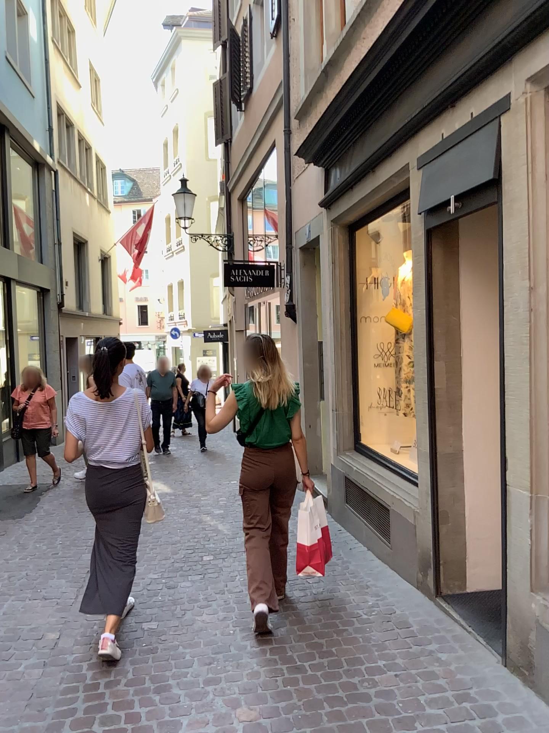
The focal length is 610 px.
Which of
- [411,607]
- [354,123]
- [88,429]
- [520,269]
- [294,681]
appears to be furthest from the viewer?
[354,123]

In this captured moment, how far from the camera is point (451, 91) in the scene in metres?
3.00

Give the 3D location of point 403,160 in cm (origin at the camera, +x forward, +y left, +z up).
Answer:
(363, -76, 121)

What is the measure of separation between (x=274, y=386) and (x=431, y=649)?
5.07 ft

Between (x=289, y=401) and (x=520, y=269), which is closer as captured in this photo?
(x=520, y=269)

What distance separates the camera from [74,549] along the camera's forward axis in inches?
188

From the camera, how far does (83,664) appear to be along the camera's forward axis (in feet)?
9.96

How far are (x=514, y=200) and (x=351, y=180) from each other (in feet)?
7.20

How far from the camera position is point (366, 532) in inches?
188

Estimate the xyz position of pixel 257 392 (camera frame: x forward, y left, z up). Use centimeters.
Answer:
(344, 10, -16)

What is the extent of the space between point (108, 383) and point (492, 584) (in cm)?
248

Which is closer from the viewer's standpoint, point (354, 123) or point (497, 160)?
point (497, 160)

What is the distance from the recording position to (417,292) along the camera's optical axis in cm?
358

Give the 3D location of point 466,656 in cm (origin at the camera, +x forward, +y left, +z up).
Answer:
(286, -89, -136)

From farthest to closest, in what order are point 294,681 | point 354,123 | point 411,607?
point 354,123, point 411,607, point 294,681

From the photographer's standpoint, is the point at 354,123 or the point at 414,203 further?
the point at 354,123

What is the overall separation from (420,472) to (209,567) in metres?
1.70

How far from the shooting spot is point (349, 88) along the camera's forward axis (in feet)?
13.2

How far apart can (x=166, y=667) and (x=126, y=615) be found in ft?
2.09

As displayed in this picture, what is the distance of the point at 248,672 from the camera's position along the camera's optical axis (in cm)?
286

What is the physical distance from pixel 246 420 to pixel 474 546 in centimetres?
152

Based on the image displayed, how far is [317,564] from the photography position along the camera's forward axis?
3654mm

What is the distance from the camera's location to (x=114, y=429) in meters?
3.23
